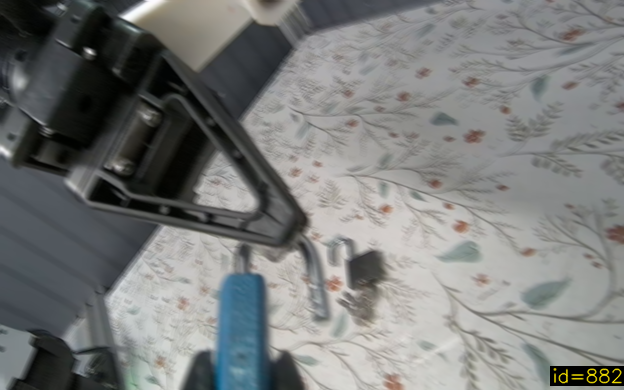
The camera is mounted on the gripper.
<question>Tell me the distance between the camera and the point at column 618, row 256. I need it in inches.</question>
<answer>I'd estimate 10.8 inches.</answer>
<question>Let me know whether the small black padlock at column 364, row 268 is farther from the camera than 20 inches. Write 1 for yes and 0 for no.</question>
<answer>0</answer>
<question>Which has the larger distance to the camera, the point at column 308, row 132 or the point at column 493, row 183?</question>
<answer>Farther: the point at column 308, row 132</answer>
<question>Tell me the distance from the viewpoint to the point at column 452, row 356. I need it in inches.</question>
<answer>Approximately 11.3 inches.</answer>
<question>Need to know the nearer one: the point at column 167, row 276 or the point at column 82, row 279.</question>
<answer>the point at column 167, row 276</answer>
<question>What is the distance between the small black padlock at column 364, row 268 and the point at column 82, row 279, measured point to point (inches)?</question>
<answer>Somewhere around 24.7 inches.</answer>
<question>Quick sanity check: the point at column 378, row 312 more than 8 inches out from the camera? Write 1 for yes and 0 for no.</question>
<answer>1</answer>
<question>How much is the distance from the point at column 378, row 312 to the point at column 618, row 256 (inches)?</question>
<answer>Approximately 6.5 inches.</answer>
